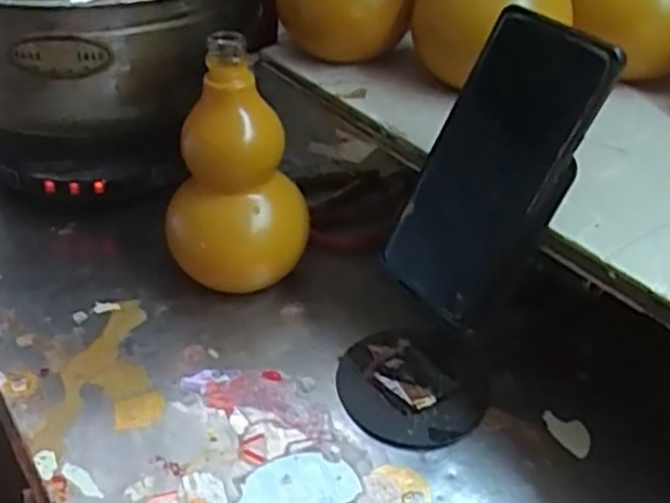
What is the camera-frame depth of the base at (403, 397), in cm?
47.0
